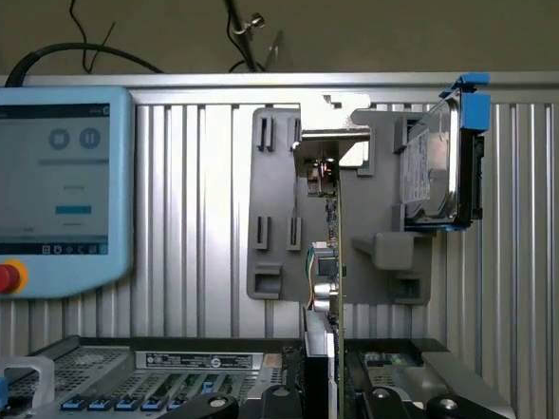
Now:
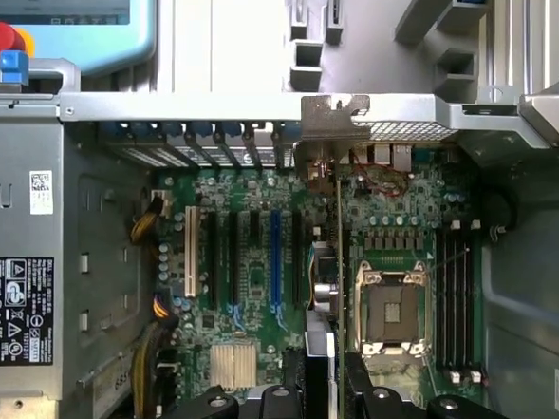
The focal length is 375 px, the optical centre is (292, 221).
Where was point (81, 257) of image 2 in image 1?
out of view
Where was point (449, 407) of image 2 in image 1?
on the gripper
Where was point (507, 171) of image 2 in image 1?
hidden
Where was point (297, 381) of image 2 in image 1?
on the gripper
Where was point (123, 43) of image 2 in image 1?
[103, 271]
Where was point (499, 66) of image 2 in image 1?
[452, 269]
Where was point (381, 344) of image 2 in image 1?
out of view
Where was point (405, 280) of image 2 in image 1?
out of view
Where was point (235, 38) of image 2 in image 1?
[205, 246]
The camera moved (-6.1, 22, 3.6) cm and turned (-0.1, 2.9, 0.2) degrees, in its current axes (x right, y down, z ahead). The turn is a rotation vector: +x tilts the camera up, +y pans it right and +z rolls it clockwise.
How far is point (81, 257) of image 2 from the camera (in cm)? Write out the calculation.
Same point in image 1: out of view, so can't triangulate
Estimated depth ≈ 24.1 cm
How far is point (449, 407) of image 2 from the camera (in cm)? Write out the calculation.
Same point in image 1: it moves with the camera, so can't triangulate
Estimated depth ≈ 9.1 cm
